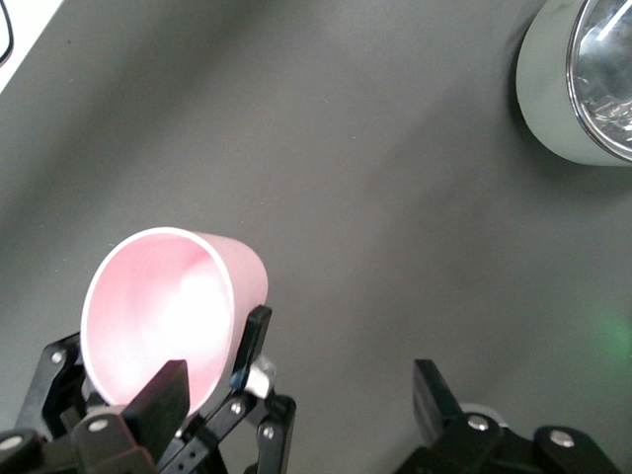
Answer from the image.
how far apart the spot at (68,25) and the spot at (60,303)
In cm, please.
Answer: 41.1 cm
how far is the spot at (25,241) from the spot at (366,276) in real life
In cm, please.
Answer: 53.0 cm
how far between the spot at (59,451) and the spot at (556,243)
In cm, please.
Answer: 64.0 cm
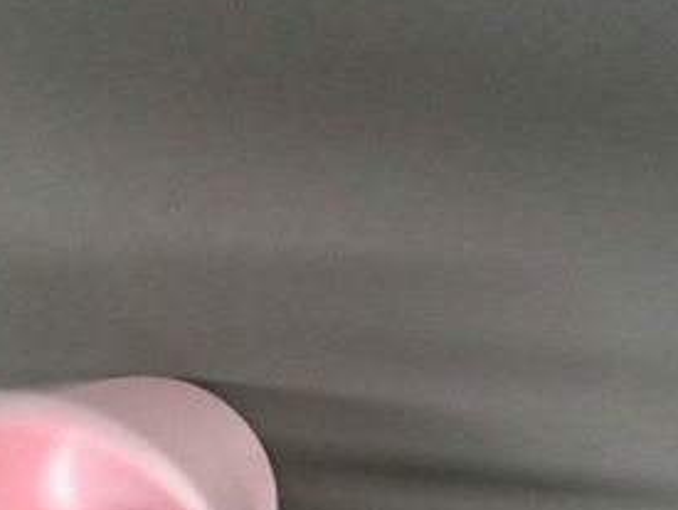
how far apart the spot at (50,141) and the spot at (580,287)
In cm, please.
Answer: 12.4 cm
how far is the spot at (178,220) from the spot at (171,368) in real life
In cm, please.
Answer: 3.4 cm
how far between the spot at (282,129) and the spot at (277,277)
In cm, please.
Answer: 3.3 cm
